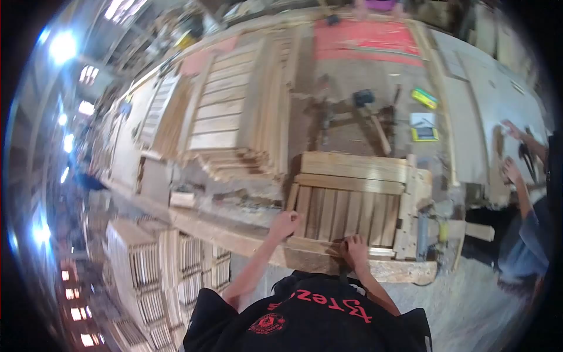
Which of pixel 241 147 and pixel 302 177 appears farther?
pixel 302 177

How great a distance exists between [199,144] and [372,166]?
614 millimetres

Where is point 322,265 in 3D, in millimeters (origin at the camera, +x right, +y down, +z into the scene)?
(145, 347, 642)

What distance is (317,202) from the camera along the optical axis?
713mm

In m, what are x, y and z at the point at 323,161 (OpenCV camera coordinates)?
(0.144, -0.061, 0.690)

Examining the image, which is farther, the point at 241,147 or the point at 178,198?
the point at 178,198

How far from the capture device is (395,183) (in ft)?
1.991

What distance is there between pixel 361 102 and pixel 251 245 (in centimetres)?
80.2

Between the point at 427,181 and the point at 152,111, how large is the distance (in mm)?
1430

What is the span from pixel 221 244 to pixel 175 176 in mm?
591

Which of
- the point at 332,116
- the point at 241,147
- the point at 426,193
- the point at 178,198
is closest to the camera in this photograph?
the point at 241,147

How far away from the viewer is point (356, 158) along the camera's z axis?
0.669 m

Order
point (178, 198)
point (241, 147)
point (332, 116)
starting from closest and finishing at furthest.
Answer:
point (241, 147)
point (332, 116)
point (178, 198)

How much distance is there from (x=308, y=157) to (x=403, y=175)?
1.273 ft

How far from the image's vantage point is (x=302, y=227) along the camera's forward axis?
2.366ft

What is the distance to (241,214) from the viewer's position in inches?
33.00

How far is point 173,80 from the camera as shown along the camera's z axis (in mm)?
765

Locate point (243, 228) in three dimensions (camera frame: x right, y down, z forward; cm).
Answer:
(-19.9, 23.9, 81.1)

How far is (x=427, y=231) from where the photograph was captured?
513mm

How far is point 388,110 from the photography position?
643 millimetres

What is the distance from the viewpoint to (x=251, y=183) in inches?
33.78

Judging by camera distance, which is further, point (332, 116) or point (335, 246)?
point (332, 116)

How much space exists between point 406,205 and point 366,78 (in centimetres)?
59.7
